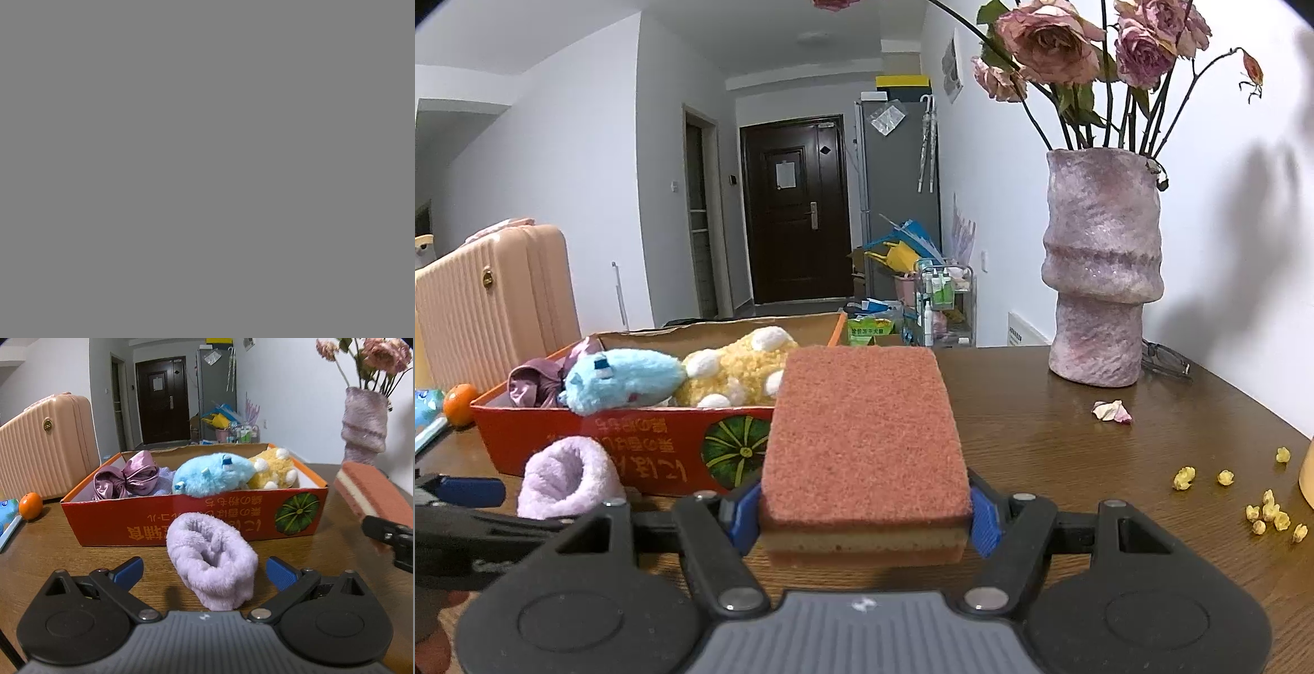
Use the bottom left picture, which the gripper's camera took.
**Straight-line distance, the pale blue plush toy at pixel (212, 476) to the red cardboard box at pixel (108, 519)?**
about 12.7 centimeters

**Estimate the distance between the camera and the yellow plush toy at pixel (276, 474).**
about 22.9 centimeters

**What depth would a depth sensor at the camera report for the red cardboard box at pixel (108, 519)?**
about 20.1 centimeters

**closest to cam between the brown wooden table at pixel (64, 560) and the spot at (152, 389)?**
the brown wooden table at pixel (64, 560)

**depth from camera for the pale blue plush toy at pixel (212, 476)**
about 16.9 centimeters

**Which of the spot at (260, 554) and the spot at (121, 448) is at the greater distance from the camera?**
the spot at (121, 448)

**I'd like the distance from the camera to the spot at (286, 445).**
about 124.5 centimeters

